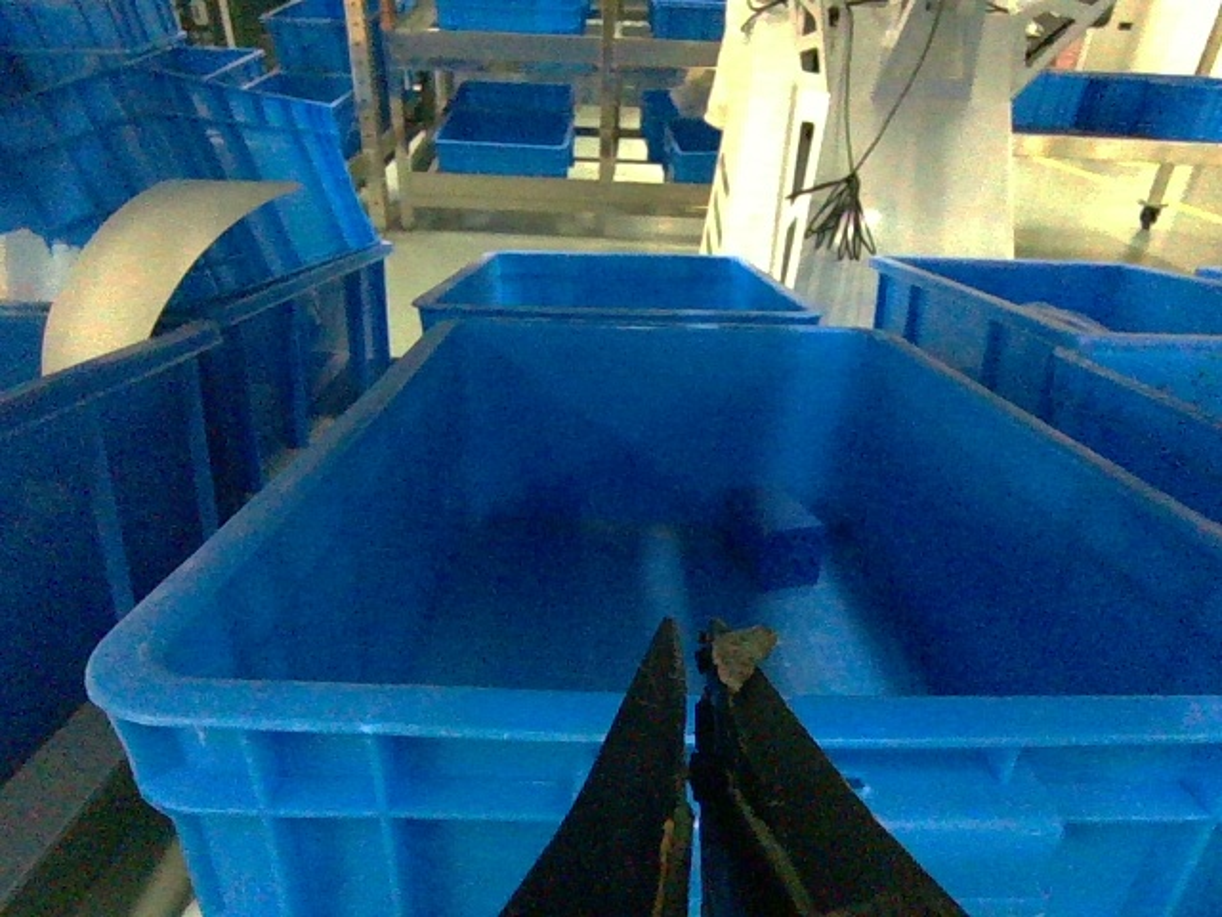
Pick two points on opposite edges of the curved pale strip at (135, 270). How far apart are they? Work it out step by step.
Real size ≈ 16.3 cm
Edge pixels: (42, 364), (224, 182)
Apparent size = √((224 - 42)² + (364 - 182)²) = 257 px
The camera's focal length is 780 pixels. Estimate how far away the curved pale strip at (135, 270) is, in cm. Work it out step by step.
Depth = focal length · real size / apparent size = 780 · 16.3 / 257 = 49.5 cm
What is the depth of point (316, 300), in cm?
72.9
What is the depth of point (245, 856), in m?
0.177
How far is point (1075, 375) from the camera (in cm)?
50.1
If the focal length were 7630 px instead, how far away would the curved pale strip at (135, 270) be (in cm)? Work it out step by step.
Depth = focal length · real size / apparent size = 7630 · 16.3 / 257 = 483.9 cm
